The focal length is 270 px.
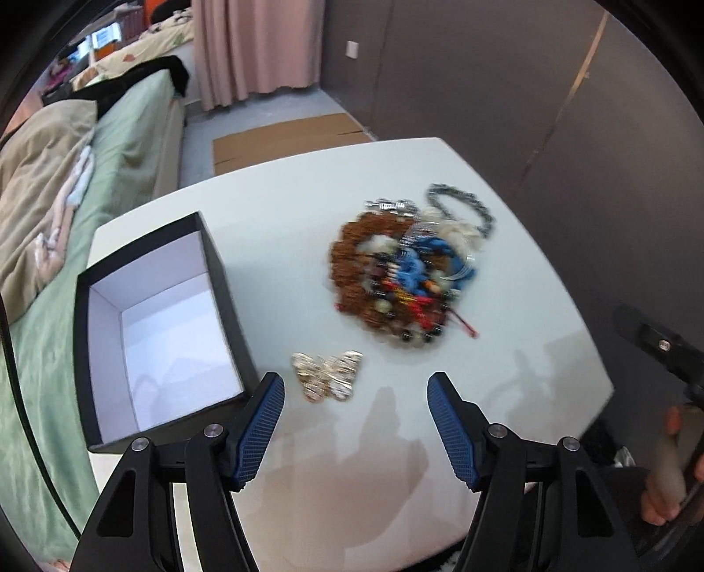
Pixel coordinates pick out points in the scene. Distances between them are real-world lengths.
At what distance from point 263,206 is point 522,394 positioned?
25.7 cm

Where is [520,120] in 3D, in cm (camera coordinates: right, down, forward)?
(37.9, -42.2, 42.2)

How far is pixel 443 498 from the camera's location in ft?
0.424

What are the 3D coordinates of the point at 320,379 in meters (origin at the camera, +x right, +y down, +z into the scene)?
(-0.020, 0.044, 0.159)

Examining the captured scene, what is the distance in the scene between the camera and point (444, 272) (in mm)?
179

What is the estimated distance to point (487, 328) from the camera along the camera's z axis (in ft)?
0.600

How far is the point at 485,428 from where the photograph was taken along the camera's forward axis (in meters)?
0.074

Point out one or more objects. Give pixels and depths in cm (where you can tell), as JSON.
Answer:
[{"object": "gold butterfly brooch", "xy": [327, 374], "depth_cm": 16.1}, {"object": "white table", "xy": [308, 198], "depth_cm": 22.4}, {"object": "open black box", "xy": [149, 328], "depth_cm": 15.5}, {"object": "grey bead bracelet", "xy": [462, 206]}, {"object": "beige duvet", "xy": [39, 185]}]

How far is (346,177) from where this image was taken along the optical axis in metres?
0.240

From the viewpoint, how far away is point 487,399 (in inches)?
6.29

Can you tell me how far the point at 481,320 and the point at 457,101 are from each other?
0.715m

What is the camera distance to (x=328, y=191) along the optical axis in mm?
230

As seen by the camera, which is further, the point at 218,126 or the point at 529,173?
the point at 218,126

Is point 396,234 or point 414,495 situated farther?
point 396,234

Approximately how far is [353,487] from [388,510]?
0.086 ft

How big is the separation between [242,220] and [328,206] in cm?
7.5

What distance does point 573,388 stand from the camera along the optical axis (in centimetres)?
16.3

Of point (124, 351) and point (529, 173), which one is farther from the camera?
point (529, 173)
